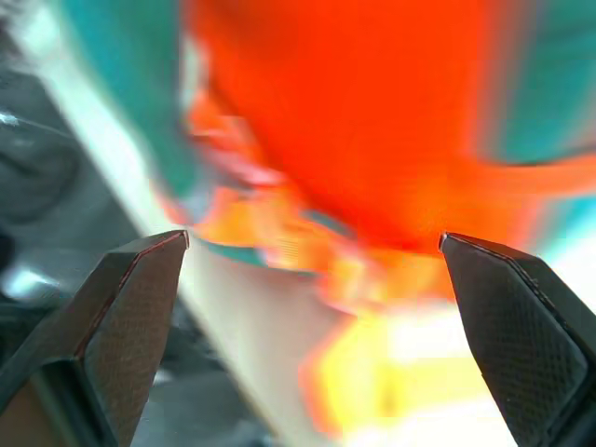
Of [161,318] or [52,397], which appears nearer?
[52,397]

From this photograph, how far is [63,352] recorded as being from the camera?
5.5 centimetres

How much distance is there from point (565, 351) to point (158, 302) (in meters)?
0.078

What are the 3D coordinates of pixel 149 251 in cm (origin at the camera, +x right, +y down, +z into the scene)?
(-3.1, 0.6, 7.8)

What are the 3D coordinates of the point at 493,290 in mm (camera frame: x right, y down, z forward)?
(43, 14, 78)

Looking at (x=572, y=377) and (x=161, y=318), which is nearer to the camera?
(x=572, y=377)

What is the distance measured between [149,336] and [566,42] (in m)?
0.141

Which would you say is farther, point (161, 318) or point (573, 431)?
point (161, 318)

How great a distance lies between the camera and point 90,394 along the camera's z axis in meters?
0.058

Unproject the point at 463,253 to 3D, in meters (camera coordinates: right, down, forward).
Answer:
(0.044, 0.008, 0.093)

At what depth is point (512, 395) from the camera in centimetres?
7.1

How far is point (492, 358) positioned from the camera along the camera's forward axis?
0.078 meters

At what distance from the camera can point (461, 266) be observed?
0.309 ft

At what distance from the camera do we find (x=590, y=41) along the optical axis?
0.105 meters

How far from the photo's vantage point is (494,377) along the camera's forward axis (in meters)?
0.077

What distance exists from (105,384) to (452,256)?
8.6 centimetres

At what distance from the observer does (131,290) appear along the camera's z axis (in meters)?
0.069

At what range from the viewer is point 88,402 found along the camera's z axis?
0.058 meters

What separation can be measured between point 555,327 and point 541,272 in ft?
0.043
